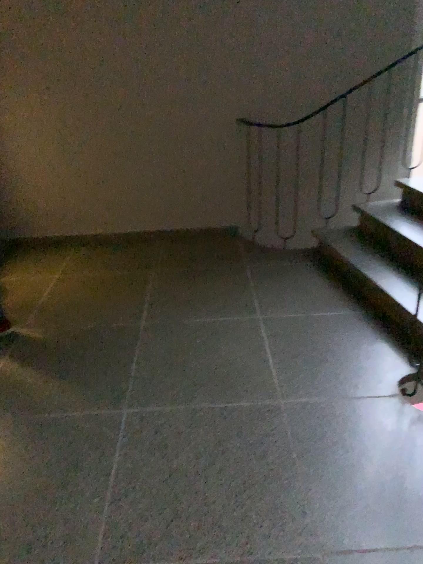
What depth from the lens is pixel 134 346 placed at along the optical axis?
2.49 meters

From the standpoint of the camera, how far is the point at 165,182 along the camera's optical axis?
12.3 ft

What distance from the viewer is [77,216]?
3.84m

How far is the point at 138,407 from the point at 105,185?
7.24ft

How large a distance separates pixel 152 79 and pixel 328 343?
2303mm

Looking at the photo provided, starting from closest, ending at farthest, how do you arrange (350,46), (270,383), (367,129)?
(270,383) → (350,46) → (367,129)

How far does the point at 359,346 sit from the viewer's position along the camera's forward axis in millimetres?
2400

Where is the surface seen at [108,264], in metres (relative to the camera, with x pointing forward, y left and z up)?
(3.48, 0.77, 0.09)

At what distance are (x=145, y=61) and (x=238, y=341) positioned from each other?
2.18 meters

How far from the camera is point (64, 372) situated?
2.30 meters

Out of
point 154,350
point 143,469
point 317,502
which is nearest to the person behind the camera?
point 317,502

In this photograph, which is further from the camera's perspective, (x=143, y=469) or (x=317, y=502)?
(x=143, y=469)

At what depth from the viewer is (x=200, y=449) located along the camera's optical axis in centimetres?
180

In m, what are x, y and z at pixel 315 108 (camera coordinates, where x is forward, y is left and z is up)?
(3.58, -0.80, 1.29)

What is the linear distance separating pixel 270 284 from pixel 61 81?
6.93 ft

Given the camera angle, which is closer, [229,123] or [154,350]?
[154,350]

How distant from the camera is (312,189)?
151 inches

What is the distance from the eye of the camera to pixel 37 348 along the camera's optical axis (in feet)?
8.25

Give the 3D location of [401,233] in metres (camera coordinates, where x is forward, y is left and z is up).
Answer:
(2.91, -1.19, 0.26)

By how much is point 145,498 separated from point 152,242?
249cm

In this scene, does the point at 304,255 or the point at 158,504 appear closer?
the point at 158,504

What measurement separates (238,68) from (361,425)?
8.73ft

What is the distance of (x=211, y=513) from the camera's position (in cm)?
154
